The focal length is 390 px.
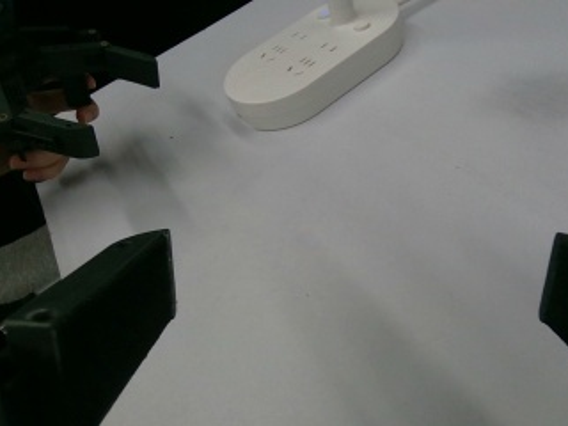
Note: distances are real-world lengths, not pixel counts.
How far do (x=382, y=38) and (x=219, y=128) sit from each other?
0.166 metres

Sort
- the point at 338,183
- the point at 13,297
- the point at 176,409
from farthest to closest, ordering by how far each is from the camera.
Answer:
the point at 13,297
the point at 338,183
the point at 176,409

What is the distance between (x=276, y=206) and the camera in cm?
27.9

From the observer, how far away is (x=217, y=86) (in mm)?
415

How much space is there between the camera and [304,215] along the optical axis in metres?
0.264

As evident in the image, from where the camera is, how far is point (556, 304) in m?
0.082

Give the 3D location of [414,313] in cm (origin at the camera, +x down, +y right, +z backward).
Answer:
(5.3, 6.9, -19.7)

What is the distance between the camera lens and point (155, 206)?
1.067 feet

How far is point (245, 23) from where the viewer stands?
0.494 metres

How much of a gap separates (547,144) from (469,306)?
124 mm

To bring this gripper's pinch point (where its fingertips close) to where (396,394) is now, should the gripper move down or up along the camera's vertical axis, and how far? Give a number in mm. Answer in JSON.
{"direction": "down", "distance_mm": 79}

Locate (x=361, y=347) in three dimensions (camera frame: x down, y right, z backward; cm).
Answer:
(6.9, 4.0, -19.7)

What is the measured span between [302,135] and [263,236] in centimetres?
9.9

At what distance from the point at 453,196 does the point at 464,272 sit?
5.4 cm

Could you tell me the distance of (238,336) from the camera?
8.91 inches

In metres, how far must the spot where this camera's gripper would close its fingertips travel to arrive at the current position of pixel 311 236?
0.141

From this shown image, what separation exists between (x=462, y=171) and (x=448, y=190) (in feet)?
0.060

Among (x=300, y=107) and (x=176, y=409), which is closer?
(x=176, y=409)

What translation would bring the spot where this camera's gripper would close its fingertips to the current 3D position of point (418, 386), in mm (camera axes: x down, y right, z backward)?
(75, 44, -65)

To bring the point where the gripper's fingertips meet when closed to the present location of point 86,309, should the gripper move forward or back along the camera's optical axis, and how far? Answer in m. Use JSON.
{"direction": "back", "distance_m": 0.045}

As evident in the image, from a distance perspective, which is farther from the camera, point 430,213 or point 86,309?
point 430,213

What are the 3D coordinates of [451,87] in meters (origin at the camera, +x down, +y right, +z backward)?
(-0.099, 0.132, -0.293)

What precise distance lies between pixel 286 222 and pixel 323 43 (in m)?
0.174

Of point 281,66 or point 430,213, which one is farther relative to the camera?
point 281,66

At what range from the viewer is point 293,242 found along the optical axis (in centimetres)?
25.4

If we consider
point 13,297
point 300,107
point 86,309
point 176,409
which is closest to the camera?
point 86,309

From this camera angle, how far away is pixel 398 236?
22.8cm
